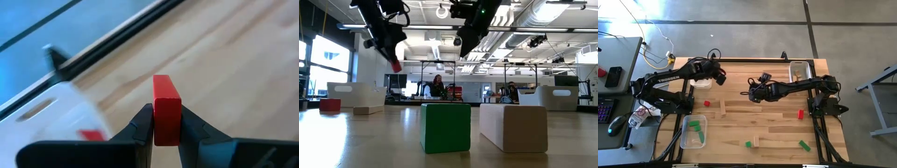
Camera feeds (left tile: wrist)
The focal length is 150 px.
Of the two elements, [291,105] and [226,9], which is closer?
[291,105]

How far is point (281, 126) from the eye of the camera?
244 mm

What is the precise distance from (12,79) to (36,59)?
0.29 meters

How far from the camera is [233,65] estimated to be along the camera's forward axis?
0.28 m

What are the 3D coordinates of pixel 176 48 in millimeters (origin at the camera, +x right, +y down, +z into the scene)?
(51, -73, 303)

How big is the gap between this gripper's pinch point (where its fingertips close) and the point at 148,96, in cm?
17.1

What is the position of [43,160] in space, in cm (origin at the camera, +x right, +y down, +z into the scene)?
(-2.5, 1.8, 3.5)

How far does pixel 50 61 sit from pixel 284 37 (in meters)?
0.46

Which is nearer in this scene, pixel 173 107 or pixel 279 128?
pixel 173 107

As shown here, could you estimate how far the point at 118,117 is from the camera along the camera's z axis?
0.27 metres

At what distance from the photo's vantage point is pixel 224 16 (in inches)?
12.41

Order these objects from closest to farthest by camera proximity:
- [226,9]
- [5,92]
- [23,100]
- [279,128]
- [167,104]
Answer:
[167,104] → [279,128] → [23,100] → [226,9] → [5,92]

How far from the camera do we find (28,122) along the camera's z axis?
0.791 feet

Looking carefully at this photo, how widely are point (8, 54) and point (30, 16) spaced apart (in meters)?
0.46

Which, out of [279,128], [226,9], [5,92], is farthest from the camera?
[5,92]

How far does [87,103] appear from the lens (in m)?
0.29

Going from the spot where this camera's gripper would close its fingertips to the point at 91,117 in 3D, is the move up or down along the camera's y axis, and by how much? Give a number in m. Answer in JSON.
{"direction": "down", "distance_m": 0.039}

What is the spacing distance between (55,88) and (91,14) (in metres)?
1.65

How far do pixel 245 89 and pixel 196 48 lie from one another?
4.62 inches

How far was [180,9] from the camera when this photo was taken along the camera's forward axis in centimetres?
33.0

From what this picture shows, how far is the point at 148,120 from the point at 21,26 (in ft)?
6.97

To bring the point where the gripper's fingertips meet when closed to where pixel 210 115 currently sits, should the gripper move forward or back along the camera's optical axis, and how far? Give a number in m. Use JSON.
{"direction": "forward", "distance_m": 0.151}

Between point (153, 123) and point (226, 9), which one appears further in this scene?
point (226, 9)

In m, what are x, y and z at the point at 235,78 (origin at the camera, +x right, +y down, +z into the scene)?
(0.155, -0.012, 0.275)

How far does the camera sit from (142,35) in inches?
12.56

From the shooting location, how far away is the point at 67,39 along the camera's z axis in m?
1.53

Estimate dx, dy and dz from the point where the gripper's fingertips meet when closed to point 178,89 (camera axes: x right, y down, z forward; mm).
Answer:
(41, -11, 169)
